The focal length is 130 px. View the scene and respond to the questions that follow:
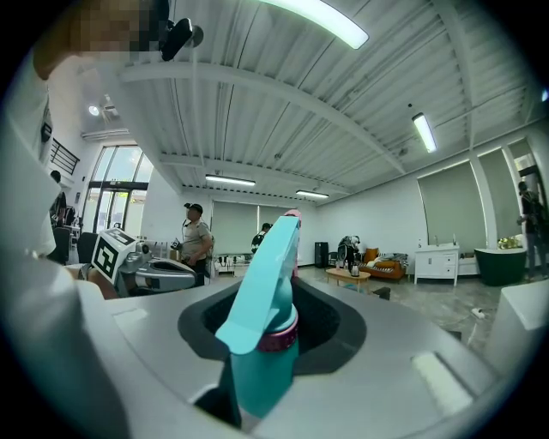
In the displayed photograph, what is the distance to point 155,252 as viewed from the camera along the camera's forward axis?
3.14 meters

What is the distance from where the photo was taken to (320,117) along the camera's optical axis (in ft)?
5.37

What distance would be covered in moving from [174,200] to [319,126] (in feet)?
16.01

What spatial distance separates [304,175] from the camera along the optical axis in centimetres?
346.9

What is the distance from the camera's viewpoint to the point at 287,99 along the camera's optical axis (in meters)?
1.21

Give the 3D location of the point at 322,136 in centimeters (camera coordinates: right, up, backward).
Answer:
(88.0, 141.2, -203.0)

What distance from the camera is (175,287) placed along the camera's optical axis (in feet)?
0.62

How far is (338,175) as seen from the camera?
134.24 inches

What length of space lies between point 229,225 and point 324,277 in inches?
148.26

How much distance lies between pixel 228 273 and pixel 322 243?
379.5 cm

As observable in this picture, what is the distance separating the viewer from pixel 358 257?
370.2 centimetres

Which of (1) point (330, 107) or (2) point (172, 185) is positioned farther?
(2) point (172, 185)

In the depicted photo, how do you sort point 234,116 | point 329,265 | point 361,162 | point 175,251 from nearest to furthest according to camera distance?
point 234,116 < point 361,162 < point 175,251 < point 329,265

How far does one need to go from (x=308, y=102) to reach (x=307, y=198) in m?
4.49

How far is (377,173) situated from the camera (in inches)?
121.98

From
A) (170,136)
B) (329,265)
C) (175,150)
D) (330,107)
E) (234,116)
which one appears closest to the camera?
(330,107)

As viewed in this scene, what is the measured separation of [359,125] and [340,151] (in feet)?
2.43

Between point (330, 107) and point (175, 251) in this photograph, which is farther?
point (175, 251)

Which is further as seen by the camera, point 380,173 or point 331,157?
point 380,173

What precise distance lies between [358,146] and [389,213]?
2362 millimetres

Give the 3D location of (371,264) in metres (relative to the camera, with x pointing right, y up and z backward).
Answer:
(2.632, -1.307, -2.879)

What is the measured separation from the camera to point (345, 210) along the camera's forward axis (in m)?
4.66

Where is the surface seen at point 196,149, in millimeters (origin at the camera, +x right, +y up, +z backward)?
(-1618, 1384, -2309)
